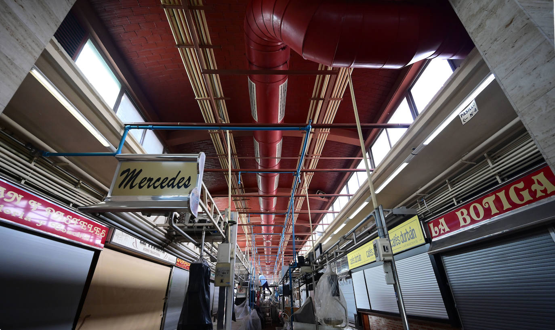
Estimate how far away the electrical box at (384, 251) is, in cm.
235.7
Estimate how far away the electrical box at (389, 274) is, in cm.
228.7
